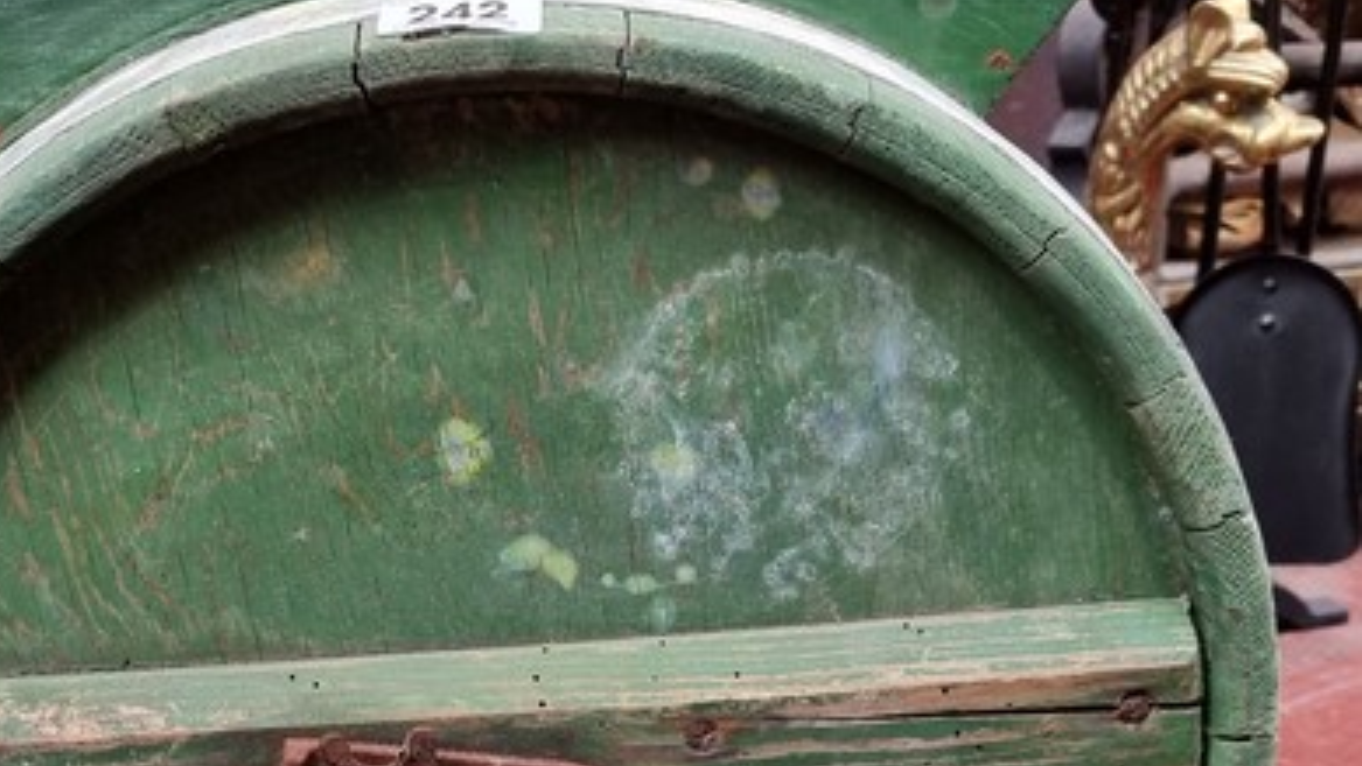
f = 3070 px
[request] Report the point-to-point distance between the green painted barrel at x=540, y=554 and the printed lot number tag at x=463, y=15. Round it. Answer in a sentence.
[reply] The direct distance between the green painted barrel at x=540, y=554 and the printed lot number tag at x=463, y=15 works out to 0.17 meters.
